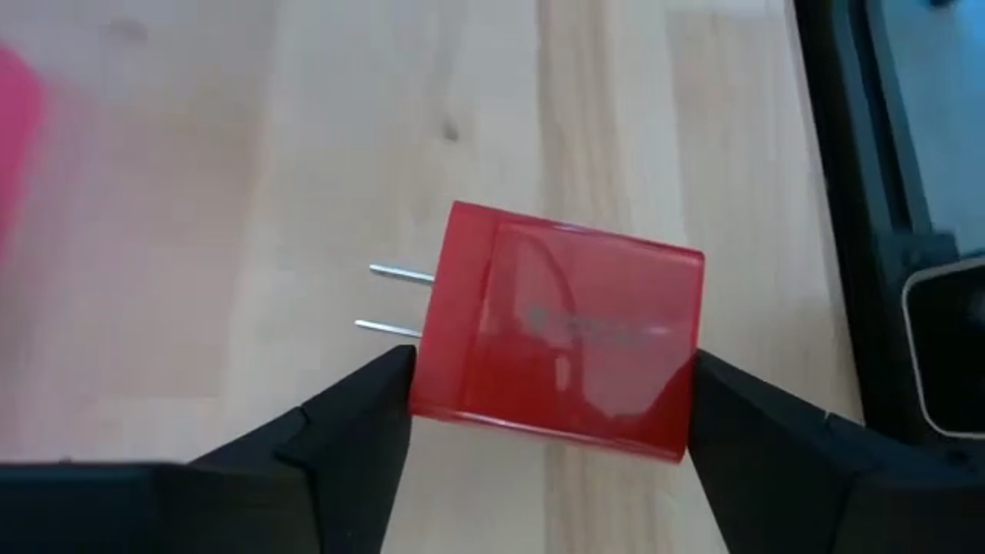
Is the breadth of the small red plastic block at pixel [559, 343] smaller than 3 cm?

No

